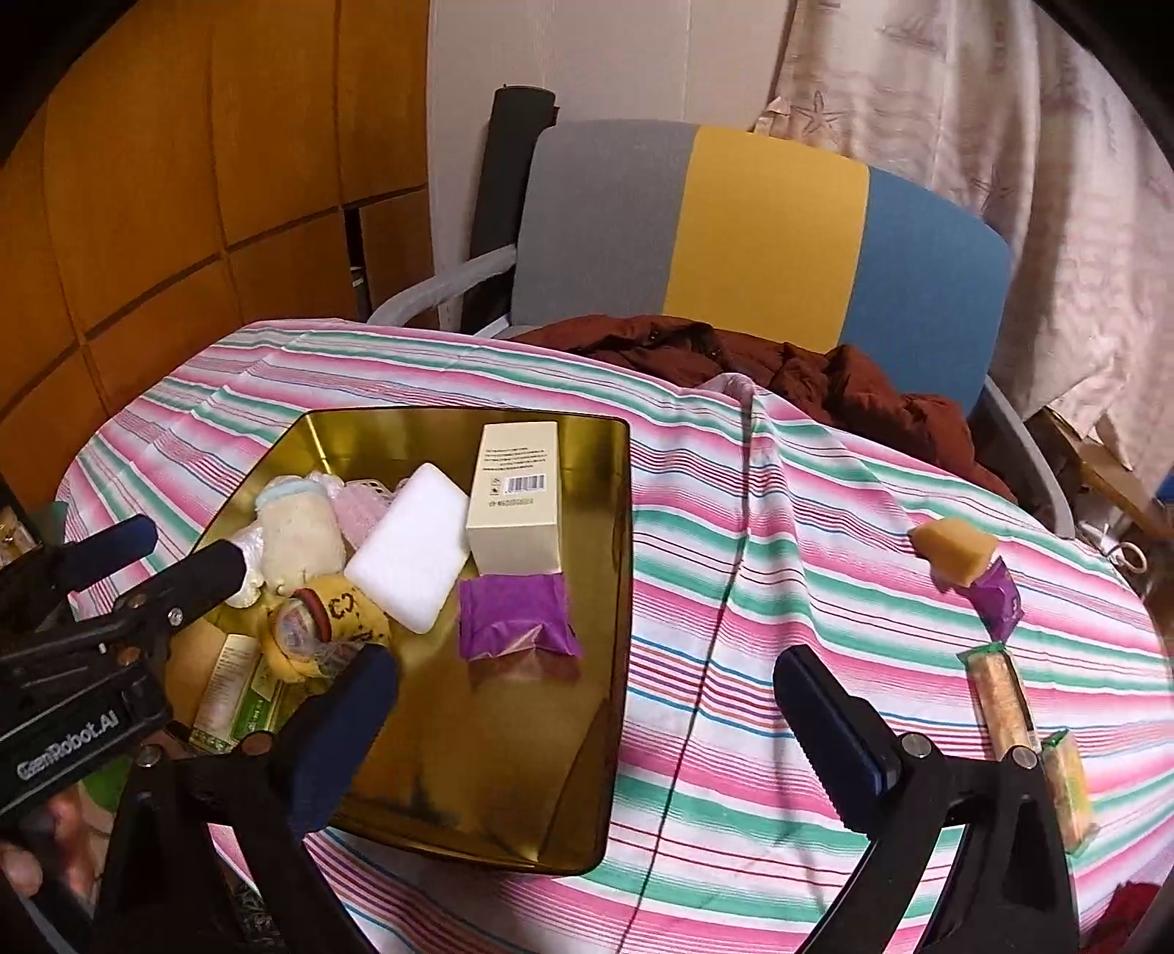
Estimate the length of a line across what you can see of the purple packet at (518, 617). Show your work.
Real size ≈ 5.7 cm
Opposite edges: (458, 621), (568, 614)
Apparent size = √((568 − 458)² + (621 − 614)²) = 110 px
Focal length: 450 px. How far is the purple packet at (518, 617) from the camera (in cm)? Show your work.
Distance from the camera = focal length × real size ÷ apparent size = 450 × 5.7 ÷ 110 = 23.3 cm
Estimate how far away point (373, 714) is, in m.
0.090
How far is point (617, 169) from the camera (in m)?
0.763
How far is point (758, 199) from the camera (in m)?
0.690
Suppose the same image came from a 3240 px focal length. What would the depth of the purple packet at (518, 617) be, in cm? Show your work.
Distance from the camera = focal length × real size ÷ apparent size = 3240 × 5.7 ÷ 110 = 167.9 cm
